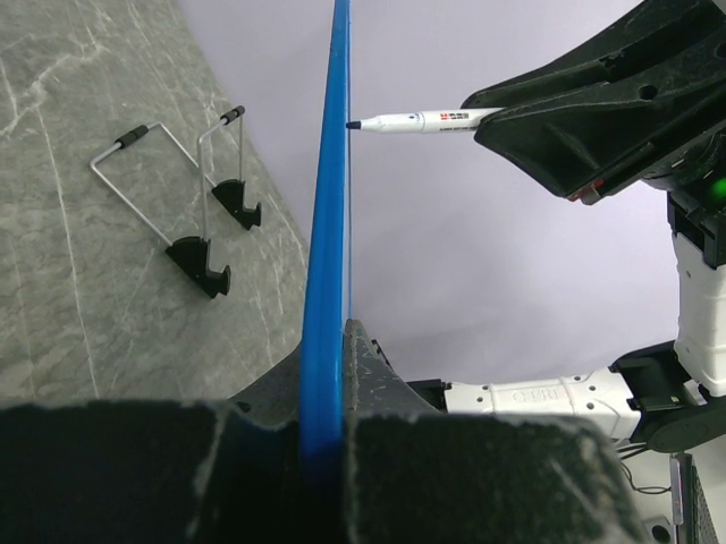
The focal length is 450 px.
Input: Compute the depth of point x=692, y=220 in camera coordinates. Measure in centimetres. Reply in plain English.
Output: The range from the camera to point x=692, y=220 is 33 centimetres.
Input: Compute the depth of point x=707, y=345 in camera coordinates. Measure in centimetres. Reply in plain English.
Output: The range from the camera to point x=707, y=345 is 40 centimetres.
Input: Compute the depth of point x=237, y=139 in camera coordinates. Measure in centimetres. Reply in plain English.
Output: The range from the camera to point x=237, y=139 is 70 centimetres.
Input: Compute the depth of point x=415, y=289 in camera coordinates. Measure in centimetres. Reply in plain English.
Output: The range from the camera to point x=415, y=289 is 77 centimetres.
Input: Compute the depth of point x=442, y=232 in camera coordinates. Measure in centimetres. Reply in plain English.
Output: The range from the camera to point x=442, y=232 is 74 centimetres.
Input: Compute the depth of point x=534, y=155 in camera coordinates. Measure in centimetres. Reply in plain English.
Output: The range from the camera to point x=534, y=155 is 23 centimetres.
